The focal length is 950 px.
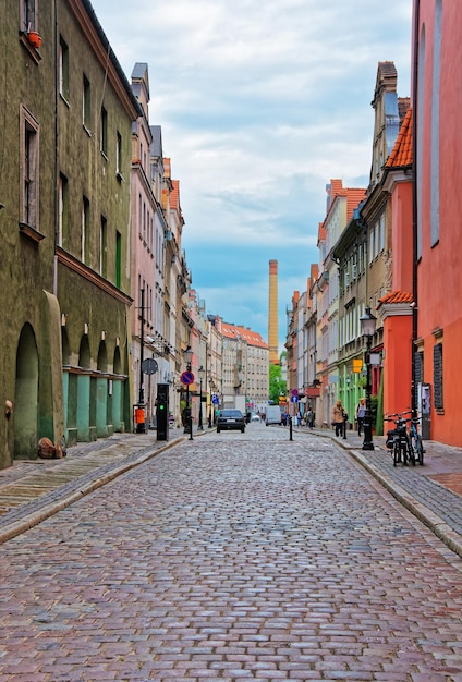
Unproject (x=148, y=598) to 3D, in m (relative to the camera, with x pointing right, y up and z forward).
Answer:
(-0.63, -1.96, 7.21)

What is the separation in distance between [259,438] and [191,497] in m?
26.1

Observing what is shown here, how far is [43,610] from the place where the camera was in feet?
22.4

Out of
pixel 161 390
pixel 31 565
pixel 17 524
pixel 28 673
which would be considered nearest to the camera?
pixel 28 673

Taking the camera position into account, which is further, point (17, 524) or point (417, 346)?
point (417, 346)

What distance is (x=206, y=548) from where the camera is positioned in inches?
373

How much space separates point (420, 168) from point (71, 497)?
23.2m

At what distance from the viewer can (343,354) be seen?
58219 millimetres

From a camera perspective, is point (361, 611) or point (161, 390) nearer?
point (361, 611)

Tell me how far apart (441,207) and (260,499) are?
16.1 meters

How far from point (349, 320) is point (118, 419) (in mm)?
24464

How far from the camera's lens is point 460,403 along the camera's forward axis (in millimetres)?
24688

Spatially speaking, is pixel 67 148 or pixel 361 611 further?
pixel 67 148

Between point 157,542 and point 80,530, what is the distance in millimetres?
1329

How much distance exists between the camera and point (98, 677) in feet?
17.0

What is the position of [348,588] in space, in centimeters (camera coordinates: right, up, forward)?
(94, -199, 760)

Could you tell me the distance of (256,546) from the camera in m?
9.63

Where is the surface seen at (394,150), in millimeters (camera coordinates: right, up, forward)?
(6339, 7350, 36656)

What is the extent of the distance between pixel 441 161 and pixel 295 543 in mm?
20467

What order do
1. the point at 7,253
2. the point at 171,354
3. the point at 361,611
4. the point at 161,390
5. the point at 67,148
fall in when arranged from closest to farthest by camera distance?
the point at 361,611 → the point at 7,253 → the point at 67,148 → the point at 161,390 → the point at 171,354

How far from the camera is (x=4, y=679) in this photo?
16.9ft

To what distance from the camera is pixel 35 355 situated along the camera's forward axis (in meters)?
20.3

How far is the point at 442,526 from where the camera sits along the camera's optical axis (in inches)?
410
